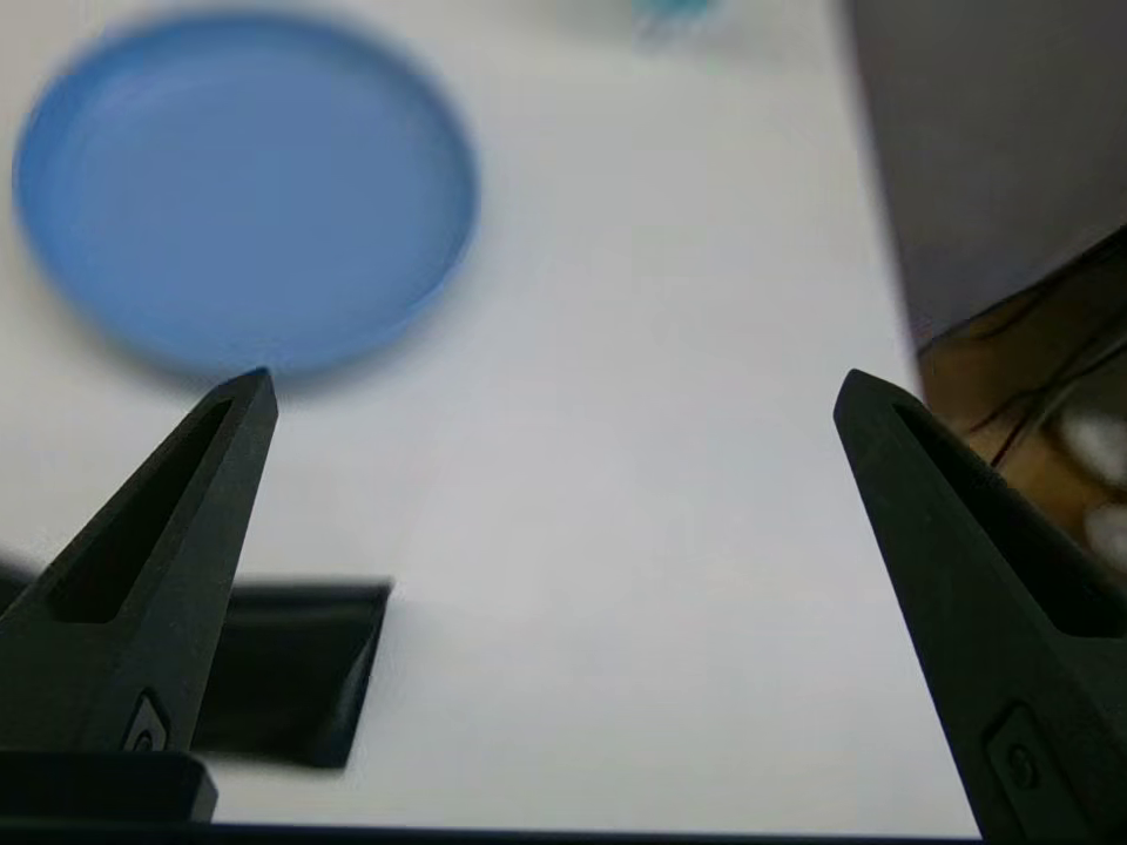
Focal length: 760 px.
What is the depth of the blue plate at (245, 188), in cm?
33.5
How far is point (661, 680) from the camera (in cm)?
31.2
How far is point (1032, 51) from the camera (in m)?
0.60
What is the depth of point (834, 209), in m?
0.45
